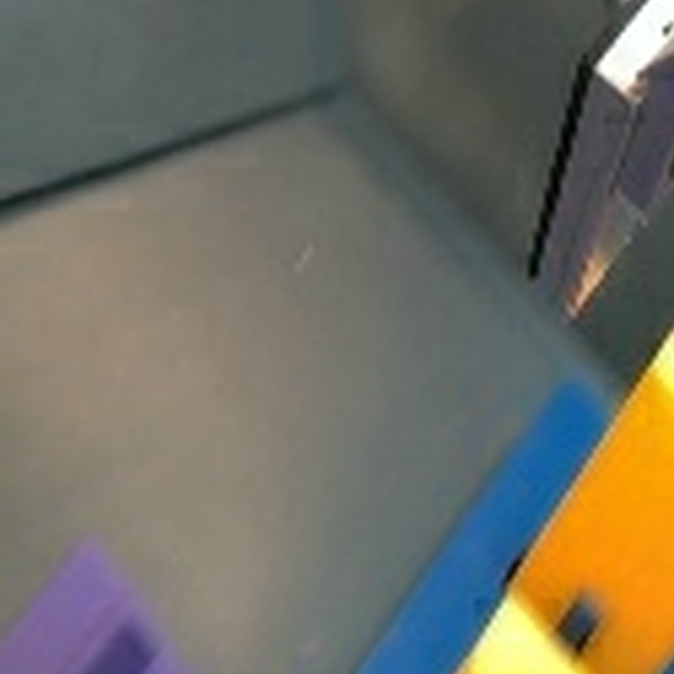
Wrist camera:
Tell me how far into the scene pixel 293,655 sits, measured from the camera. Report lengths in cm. 34.5cm
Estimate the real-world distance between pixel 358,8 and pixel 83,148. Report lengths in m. 0.235m
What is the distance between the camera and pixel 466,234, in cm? 56.2cm
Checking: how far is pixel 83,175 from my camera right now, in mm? 440mm
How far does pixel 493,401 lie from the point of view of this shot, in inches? 18.9in
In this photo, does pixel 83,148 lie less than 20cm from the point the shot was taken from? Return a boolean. false
